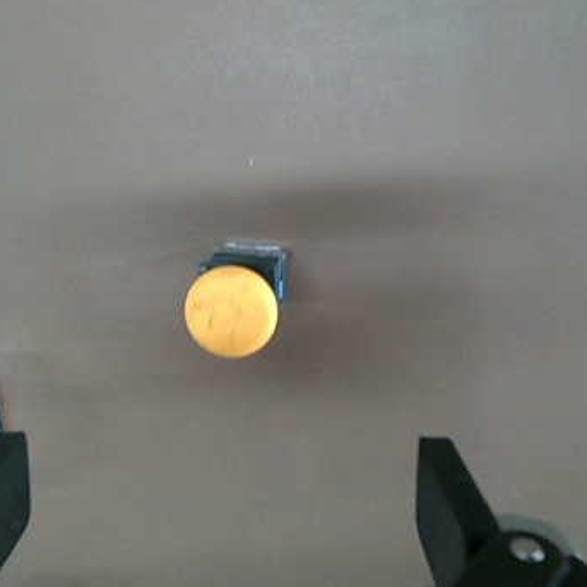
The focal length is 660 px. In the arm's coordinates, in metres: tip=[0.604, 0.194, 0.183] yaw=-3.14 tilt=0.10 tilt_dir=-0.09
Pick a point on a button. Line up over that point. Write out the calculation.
Button: at (230, 310)
Where the gripper would land: (271, 327)
Gap right in the image ≈ -0.018 m
Gap up in the image ≈ 0.007 m
Image right, in the arm's axes = (cos(yaw), sin(yaw)) = (cos(-3.14), sin(-3.14)) = (-1.000, -0.002)
Image up, in the arm's axes = (-sin(yaw), cos(yaw)) = (0.002, -1.000)
Move = gap right · image right + gap up · image up = -0.018 · (-1.000, -0.002) + 0.007 · (0.002, -1.000) = (0.018, -0.007) m
New position = tip + move = (0.604, 0.194) + (0.018, -0.007) = (0.622, 0.187) m
Length of the move = √(0.018² + (-0.007)²) = 0.019 m
Already lined up (within 0.02 m)? 0.019 < 0.02, so yes
